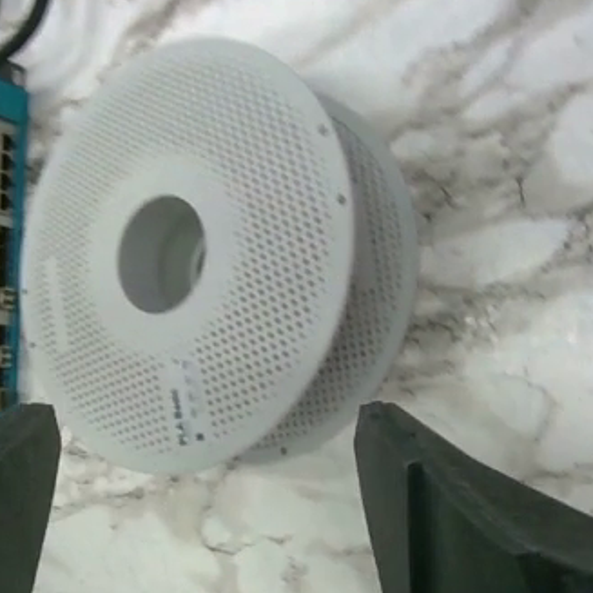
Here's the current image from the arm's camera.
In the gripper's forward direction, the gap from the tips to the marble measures 18.5 cm.
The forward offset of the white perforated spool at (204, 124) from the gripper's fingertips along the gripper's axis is 19.3 cm.
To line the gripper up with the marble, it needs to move 14.7 cm to the right.
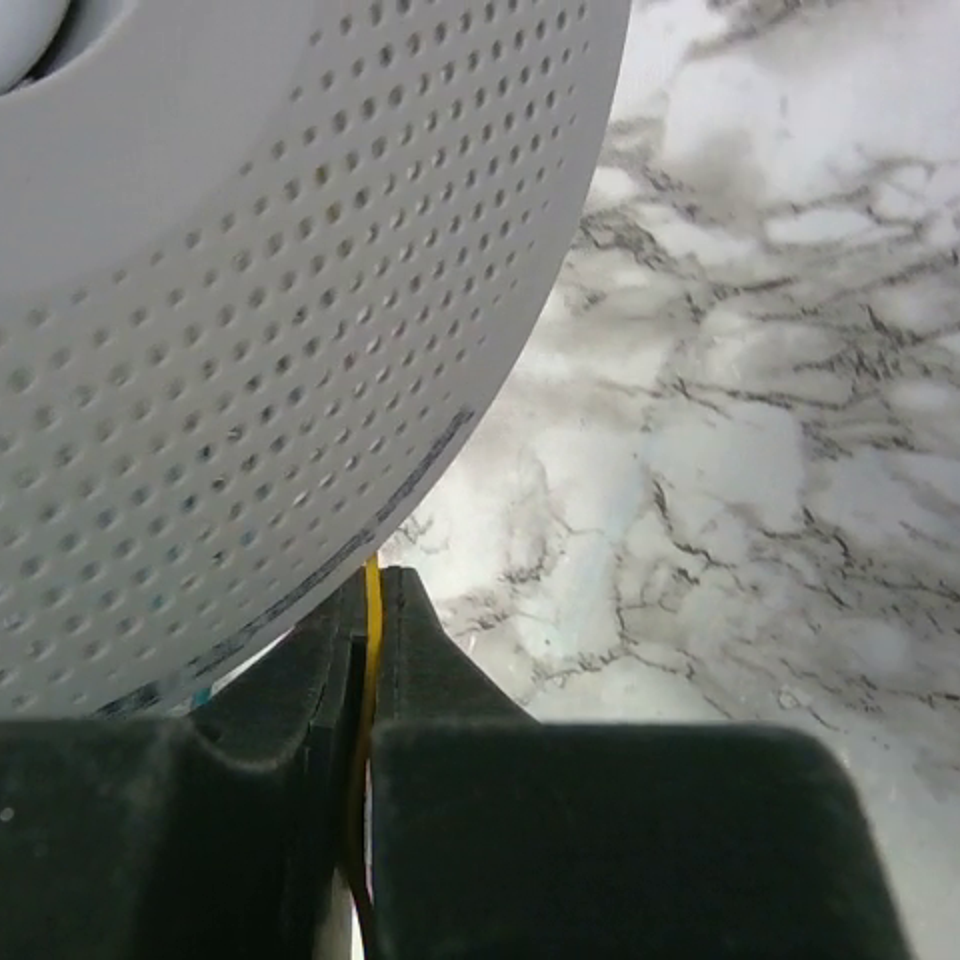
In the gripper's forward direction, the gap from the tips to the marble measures 3.9 cm.
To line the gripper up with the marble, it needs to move 8.8 cm to the right.
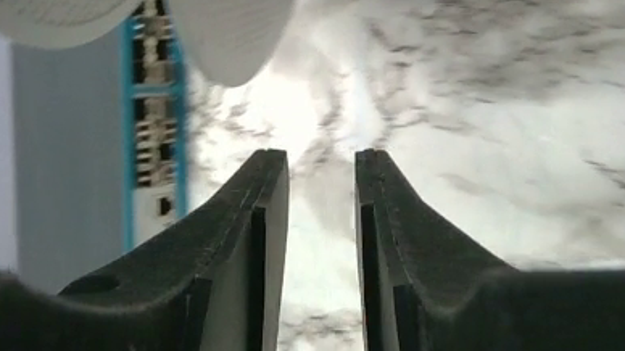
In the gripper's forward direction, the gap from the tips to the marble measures 6.0 cm.
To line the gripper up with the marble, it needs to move 8.4 cm to the right.
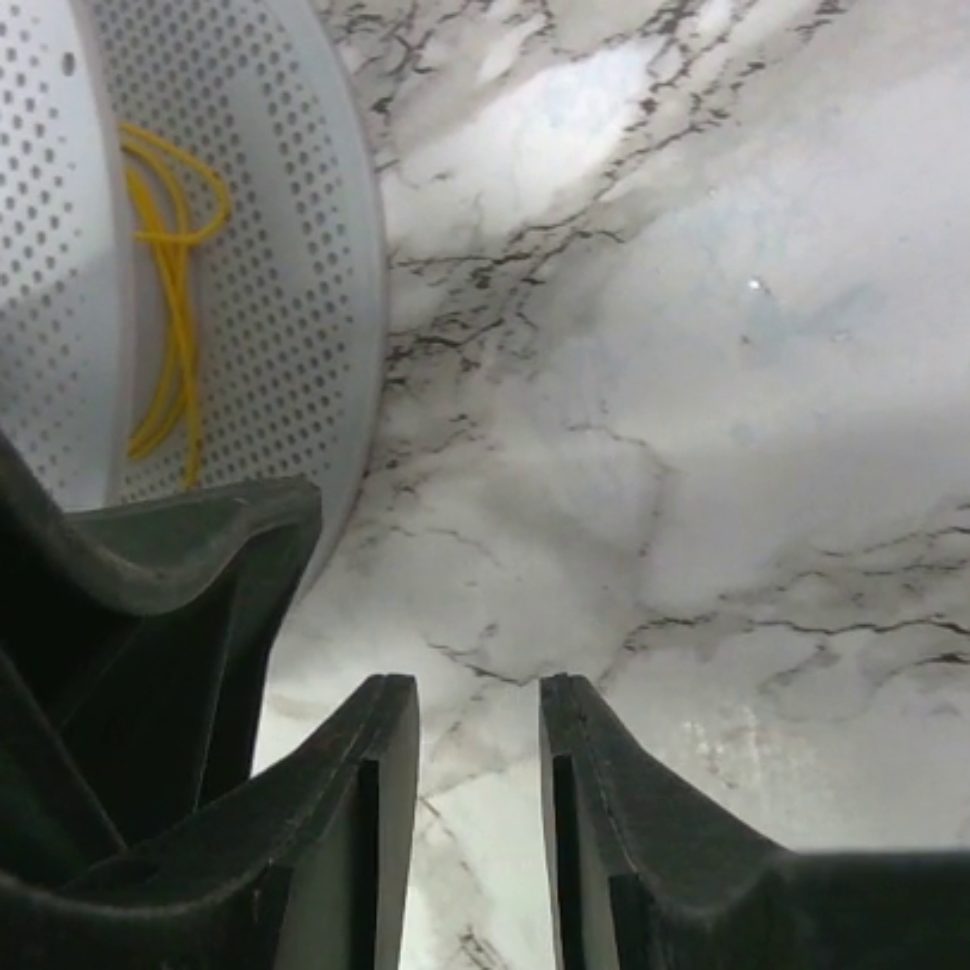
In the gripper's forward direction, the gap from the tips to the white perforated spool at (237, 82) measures 14.5 cm.
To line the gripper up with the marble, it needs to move 5.8 cm to the right.
